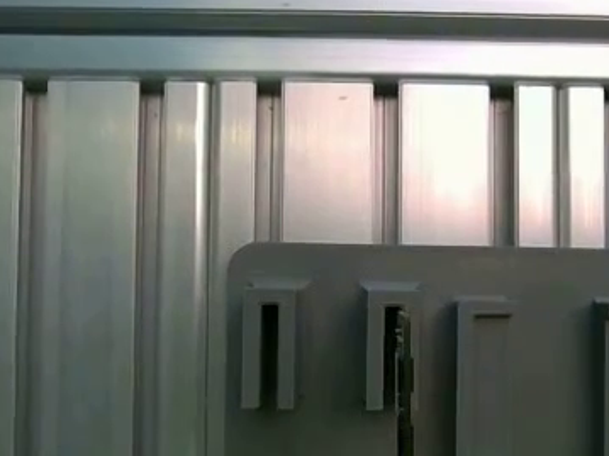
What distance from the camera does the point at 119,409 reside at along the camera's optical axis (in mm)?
223

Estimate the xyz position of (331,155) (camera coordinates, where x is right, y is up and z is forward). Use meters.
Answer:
(0.009, 0.024, 0.227)

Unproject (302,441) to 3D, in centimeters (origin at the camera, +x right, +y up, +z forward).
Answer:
(0.0, -6.9, 21.4)

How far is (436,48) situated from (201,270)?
10.9cm

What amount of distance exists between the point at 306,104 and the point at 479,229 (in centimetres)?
7.2

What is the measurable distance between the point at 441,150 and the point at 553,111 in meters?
0.041

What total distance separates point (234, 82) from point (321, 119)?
0.105ft

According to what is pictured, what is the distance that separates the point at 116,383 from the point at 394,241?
10.3cm

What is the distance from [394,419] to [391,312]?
0.120 feet

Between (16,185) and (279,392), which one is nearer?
(279,392)

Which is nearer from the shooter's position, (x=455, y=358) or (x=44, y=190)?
(x=455, y=358)

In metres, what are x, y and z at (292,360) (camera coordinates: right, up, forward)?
(-0.003, -0.039, 0.196)

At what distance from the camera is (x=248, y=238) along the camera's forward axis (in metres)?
0.226

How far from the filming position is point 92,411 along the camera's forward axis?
0.734 feet

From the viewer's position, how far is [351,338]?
0.707 feet

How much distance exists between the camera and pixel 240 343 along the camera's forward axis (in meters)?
0.218

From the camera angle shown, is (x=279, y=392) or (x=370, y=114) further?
(x=370, y=114)

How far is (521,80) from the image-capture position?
22.7 centimetres

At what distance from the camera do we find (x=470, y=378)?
0.664 ft

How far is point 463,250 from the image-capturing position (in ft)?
0.709

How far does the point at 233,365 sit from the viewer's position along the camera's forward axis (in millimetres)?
218
